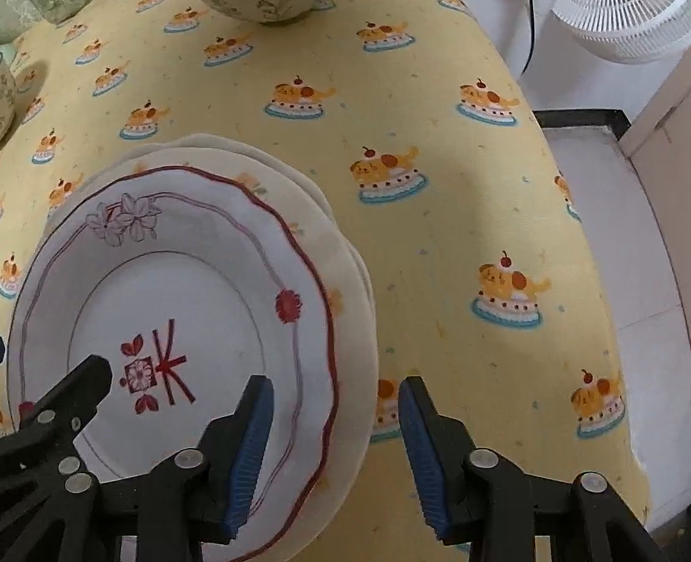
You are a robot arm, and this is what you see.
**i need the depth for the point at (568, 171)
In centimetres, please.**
94.4

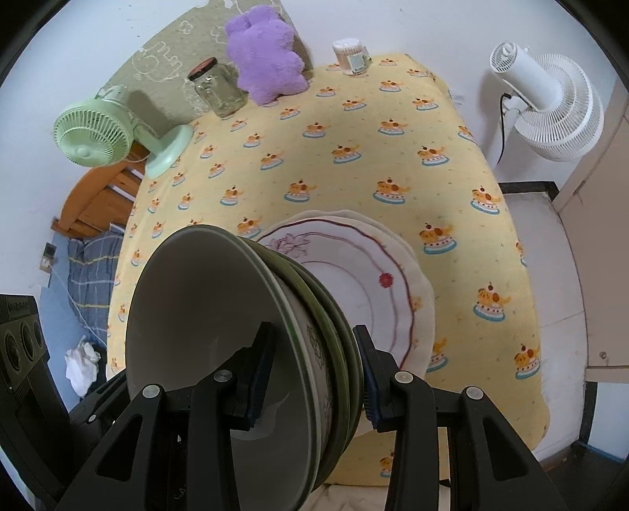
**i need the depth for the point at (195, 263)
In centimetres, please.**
11.0

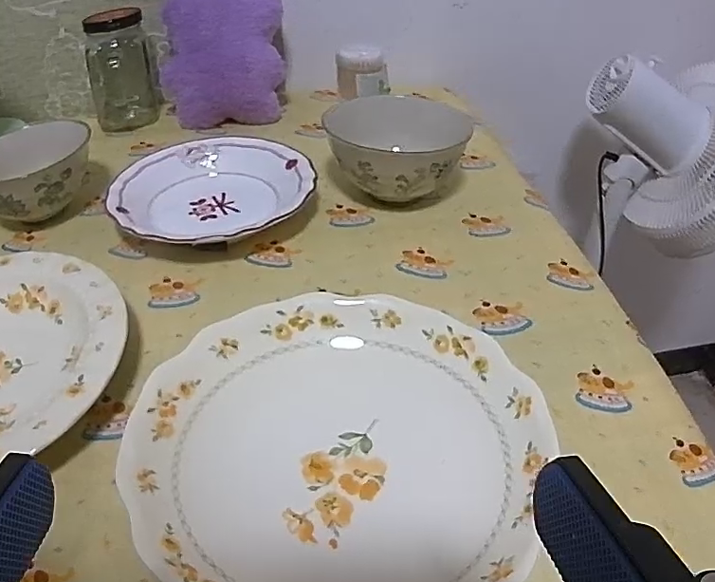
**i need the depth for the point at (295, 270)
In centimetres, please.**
43.0

